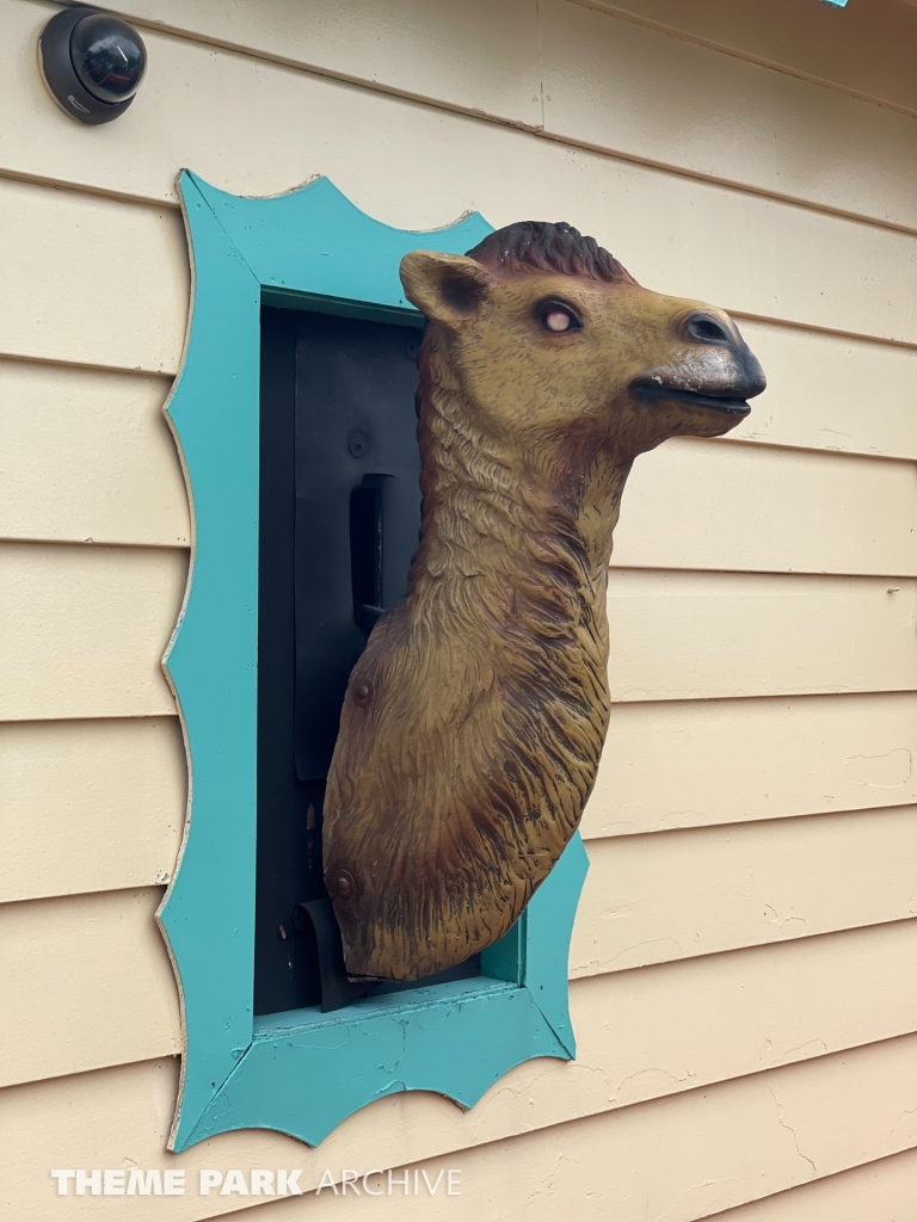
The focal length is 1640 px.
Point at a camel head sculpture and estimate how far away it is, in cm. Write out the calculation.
Location: (508, 581)
Endpoints: (398, 979), (594, 246)
Apparent size = √((594 - 398)² + (979 - 246)²) = 759 px
Actual size ≈ 75.7 cm
Depth = focal length × actual size / apparent size = 1640 × 75.7 / 759 = 163.6 cm
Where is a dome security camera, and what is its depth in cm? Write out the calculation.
Location: (91, 63)
Endpoints: (66, 8), (116, 117)
Apparent size = √((116 - 66)² + (117 - 8)²) = 120 px
Actual size ≈ 11.7 cm
Depth = focal length × actual size / apparent size = 1640 × 11.7 / 120 = 159.9 cm
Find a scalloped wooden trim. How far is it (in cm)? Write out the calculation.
Location: (222, 721)
Endpoints: (245, 201), (340, 1117)
Apparent size = √((340 - 245)² + (1117 - 201)²) = 921 px
Actual size ≈ 95.6 cm
Depth = focal length × actual size / apparent size = 1640 × 95.6 / 921 = 170.2 cm
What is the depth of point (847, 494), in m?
2.257
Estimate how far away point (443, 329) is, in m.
1.630
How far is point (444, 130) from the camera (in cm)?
189.5
